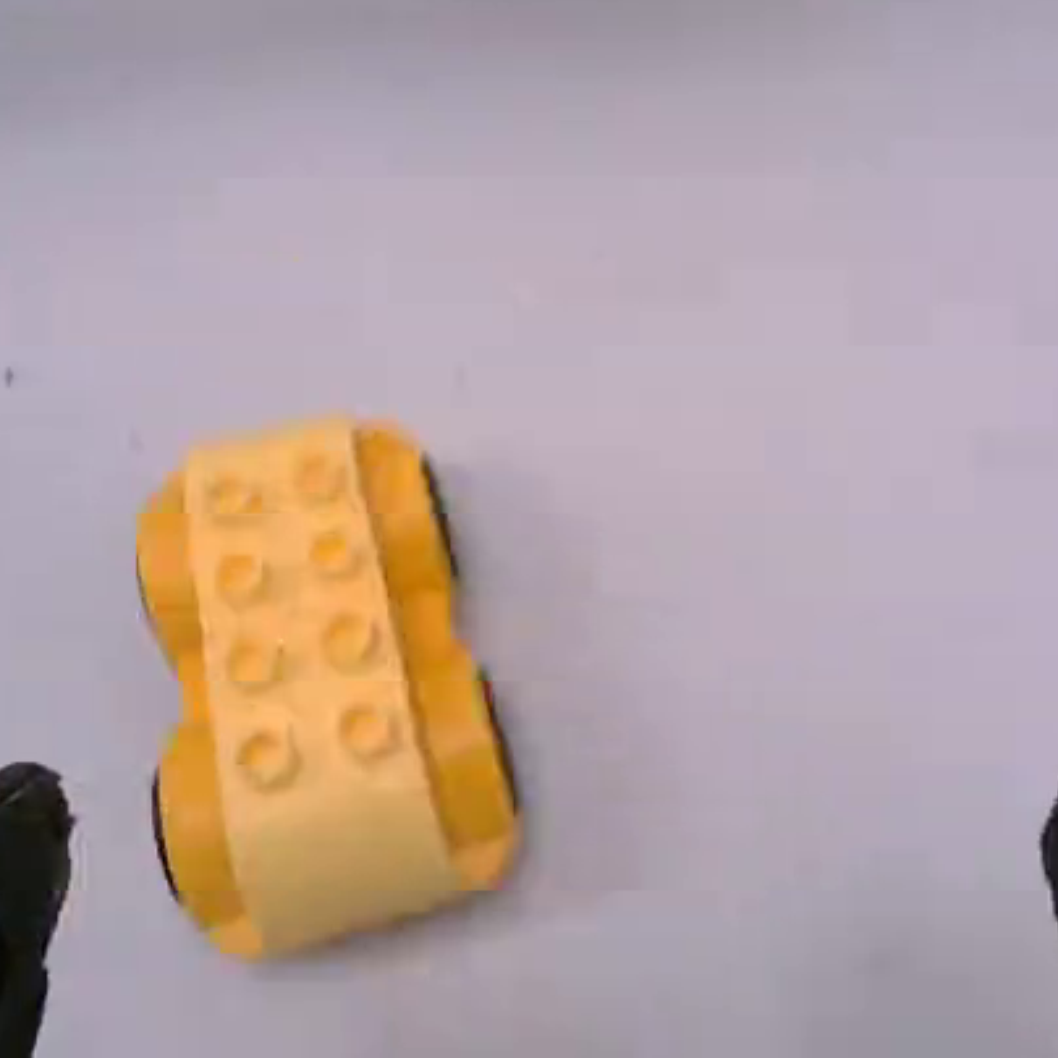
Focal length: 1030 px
Tip to tip, the paler yellow block near (331, 784) measures about 91 mm.
In this image, the depth of the paler yellow block near (331, 784) is roughly 164 mm.
Measured across, the paler yellow block near (331, 784) comes to 51 mm.
